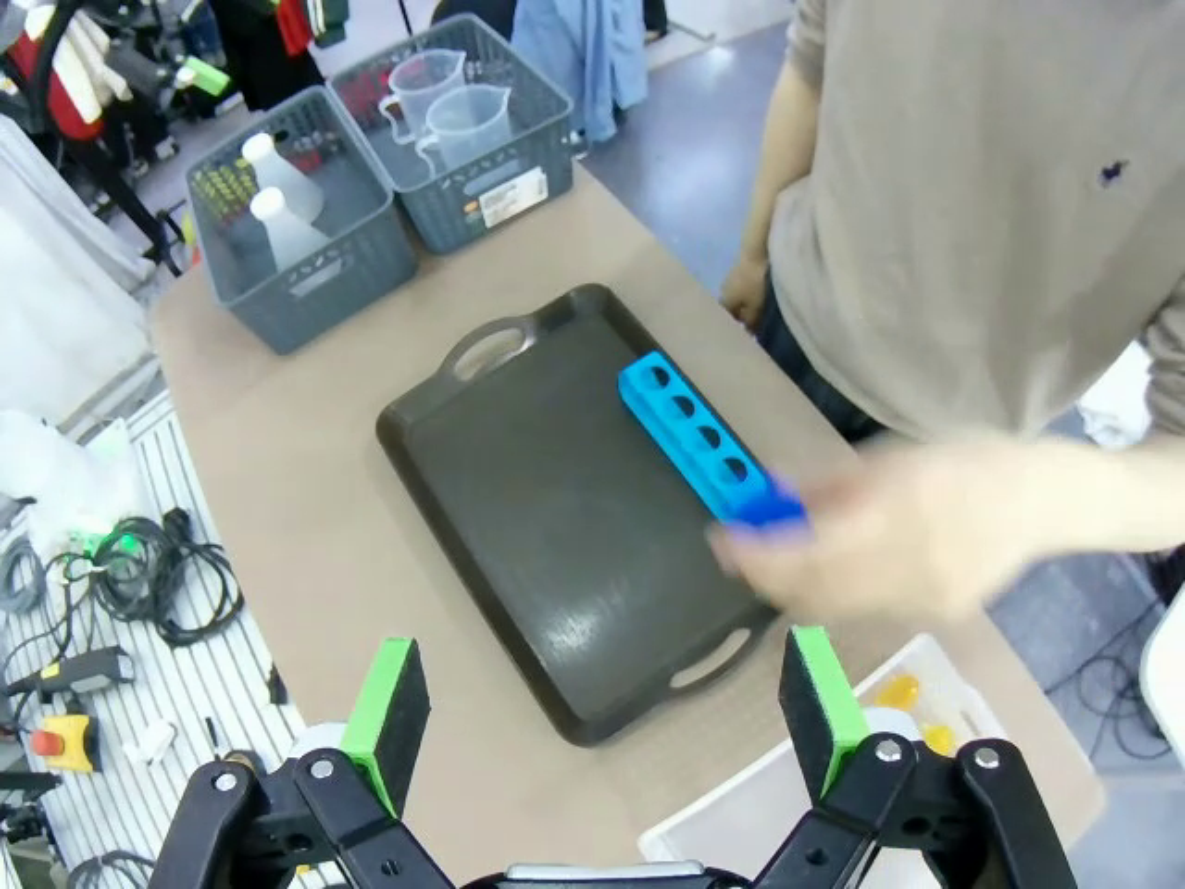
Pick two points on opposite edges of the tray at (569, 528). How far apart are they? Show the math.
Physical size ≈ 22.2 cm
Opposite edges: (465, 582), (667, 461)
Size in pixels = √((667 - 465)² + (582 - 461)²) = 235 px
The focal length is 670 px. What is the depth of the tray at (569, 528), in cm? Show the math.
Depth = focal length · physical size / size in pixels = 670 · 22.2 / 235 = 63.3 cm
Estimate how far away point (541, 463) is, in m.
0.655
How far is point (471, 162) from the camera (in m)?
0.663
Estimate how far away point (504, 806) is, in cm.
54.0
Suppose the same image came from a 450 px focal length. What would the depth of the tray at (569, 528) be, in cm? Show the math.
Depth = focal length · physical size / size in pixels = 450 · 22.2 / 235 = 42.5 cm
